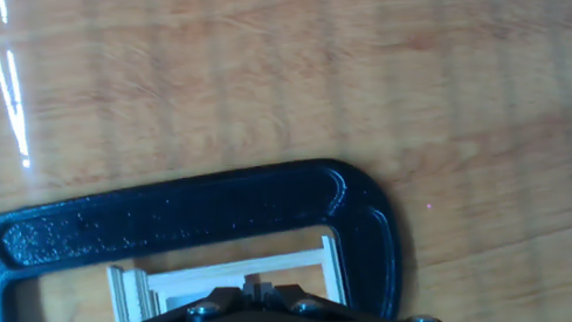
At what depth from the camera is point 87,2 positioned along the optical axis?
362 mm

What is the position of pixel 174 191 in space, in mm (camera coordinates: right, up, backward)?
(-75, -21, -354)

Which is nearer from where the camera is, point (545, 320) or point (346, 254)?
point (346, 254)

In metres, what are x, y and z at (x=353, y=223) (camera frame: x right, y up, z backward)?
(0.045, -0.042, -0.357)

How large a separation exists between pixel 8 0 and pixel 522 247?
397 millimetres

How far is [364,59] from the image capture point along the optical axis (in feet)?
1.23

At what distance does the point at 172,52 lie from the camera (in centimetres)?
36.6

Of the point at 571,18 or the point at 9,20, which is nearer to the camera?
the point at 9,20

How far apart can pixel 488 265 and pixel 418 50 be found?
0.518 ft

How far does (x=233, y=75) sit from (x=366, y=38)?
0.10 m

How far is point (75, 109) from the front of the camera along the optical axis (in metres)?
0.36

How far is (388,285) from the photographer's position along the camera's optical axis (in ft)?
1.17

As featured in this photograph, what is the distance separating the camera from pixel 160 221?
353 mm

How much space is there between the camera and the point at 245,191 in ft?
1.17

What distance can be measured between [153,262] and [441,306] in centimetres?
20.2

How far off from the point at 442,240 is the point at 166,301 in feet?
0.64

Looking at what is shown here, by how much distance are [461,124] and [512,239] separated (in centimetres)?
8.8

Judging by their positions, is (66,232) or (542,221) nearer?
(66,232)

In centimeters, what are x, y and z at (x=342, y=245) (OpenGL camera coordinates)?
(3.7, -5.6, -35.4)

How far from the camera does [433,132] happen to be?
37.7 cm

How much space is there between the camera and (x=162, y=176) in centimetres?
36.5
